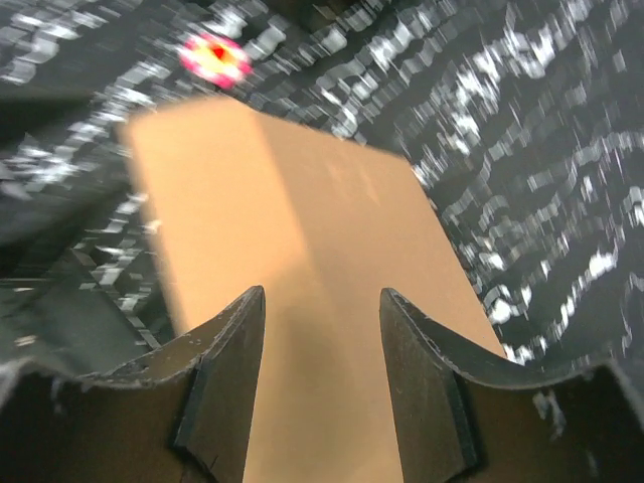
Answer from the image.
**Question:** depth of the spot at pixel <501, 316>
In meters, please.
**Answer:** 0.364 meters

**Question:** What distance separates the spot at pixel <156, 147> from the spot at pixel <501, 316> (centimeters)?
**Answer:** 32.2 centimeters

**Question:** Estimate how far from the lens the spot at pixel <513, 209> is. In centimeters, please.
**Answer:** 39.3 centimeters

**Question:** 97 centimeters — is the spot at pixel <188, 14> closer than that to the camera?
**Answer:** yes

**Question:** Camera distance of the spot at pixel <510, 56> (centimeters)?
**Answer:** 44.5 centimeters

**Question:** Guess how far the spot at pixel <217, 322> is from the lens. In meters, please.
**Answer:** 0.107 meters

